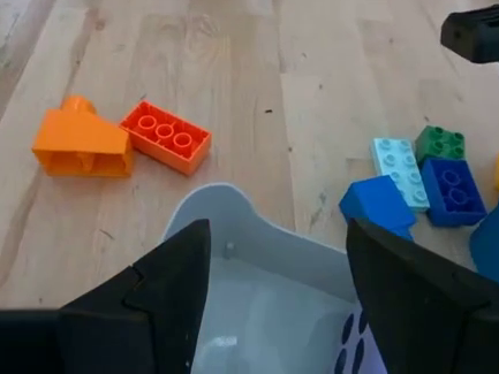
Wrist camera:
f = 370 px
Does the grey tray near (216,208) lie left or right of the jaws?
Easy: left.
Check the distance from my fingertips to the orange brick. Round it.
Around 8 in to the orange brick.
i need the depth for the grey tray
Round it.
Close to 8 in.
